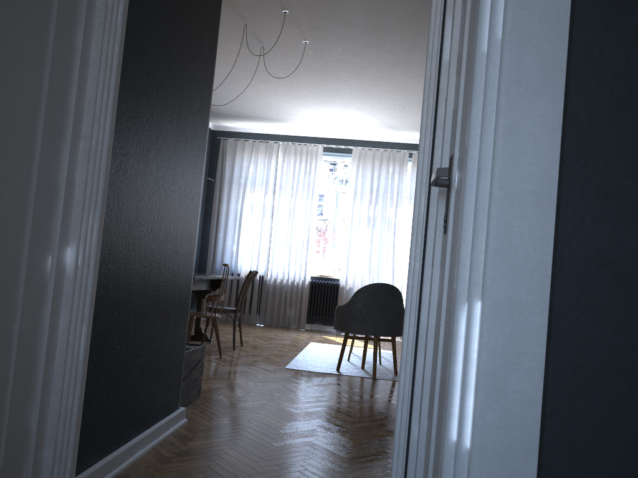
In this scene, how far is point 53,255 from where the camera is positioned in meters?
1.64

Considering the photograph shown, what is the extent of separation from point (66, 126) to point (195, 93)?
1.09 m

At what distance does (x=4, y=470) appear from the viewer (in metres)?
1.51

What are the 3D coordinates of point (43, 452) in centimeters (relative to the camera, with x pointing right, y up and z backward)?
(-83, -62, -166)

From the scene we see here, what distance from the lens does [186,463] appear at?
2.27 meters

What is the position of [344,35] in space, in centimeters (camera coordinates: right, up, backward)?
(23, 192, -497)

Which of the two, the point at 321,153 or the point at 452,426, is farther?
the point at 321,153

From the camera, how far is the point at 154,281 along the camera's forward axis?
238cm

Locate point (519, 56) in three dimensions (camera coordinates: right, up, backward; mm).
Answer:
(240, 229, -661)

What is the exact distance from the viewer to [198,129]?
9.04ft

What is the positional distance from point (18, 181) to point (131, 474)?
122 centimetres

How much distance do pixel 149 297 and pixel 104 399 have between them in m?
0.48

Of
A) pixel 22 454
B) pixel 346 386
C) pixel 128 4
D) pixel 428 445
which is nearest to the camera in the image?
pixel 428 445

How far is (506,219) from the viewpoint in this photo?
65 centimetres

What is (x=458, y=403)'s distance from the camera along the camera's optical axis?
670 millimetres

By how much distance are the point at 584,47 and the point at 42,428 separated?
169 centimetres

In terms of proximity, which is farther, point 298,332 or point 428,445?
point 298,332

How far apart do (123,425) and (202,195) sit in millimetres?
6605

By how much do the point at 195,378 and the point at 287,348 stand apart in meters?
2.71

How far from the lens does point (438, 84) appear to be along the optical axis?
1.62 meters

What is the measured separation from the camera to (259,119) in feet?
26.3

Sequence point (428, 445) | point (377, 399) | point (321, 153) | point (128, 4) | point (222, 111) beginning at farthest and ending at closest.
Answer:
point (321, 153)
point (222, 111)
point (377, 399)
point (128, 4)
point (428, 445)
